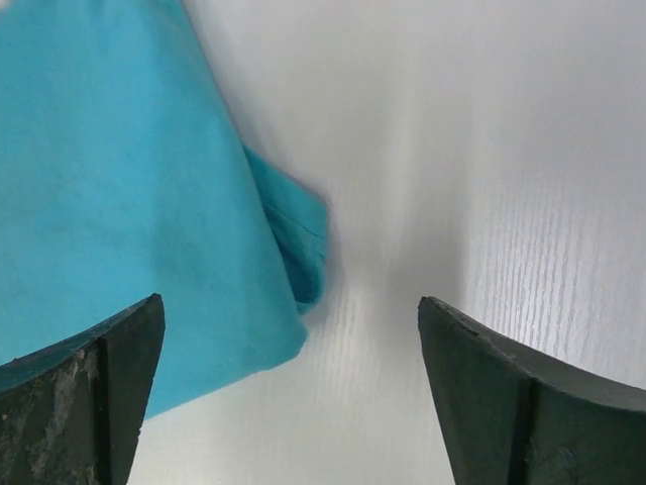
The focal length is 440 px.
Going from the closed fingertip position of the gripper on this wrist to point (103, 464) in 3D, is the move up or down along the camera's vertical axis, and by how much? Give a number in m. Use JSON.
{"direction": "down", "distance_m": 0.031}

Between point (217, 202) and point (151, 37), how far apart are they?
8.9 centimetres

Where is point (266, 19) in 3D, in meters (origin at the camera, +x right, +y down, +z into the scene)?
(-0.028, -0.110, 0.214)

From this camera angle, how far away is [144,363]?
12.6cm

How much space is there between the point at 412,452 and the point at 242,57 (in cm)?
21.1

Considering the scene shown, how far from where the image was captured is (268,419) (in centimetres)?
22.5

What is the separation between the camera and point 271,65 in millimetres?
215

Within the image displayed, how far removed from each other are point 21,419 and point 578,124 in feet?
0.694

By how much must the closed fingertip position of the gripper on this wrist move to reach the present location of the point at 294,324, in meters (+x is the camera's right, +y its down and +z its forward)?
(-0.003, 0.017, 0.057)

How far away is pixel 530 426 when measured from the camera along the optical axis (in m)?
0.080

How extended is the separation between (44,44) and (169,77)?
0.084m

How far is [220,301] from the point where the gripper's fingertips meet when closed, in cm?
7.5

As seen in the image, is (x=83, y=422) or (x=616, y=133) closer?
(x=83, y=422)

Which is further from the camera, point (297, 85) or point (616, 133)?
point (297, 85)

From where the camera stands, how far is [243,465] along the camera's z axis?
0.756ft

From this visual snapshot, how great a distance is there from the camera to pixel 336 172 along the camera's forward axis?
0.210 meters

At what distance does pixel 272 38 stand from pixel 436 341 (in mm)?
164

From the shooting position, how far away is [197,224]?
0.699ft

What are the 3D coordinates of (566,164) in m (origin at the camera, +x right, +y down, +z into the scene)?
(0.103, -0.033, 0.189)

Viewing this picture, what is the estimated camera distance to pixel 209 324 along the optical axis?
215mm

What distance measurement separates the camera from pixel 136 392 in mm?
120

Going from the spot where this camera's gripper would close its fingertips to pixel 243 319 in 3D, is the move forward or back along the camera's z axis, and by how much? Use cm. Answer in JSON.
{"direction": "forward", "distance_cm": 6.2}

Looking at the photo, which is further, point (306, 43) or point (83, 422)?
point (306, 43)

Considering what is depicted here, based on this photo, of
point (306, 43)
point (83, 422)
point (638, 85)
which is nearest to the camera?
point (83, 422)

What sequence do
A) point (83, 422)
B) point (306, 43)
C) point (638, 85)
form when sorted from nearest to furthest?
1. point (83, 422)
2. point (638, 85)
3. point (306, 43)

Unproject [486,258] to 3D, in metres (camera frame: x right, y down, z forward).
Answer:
(0.072, 0.007, 0.198)
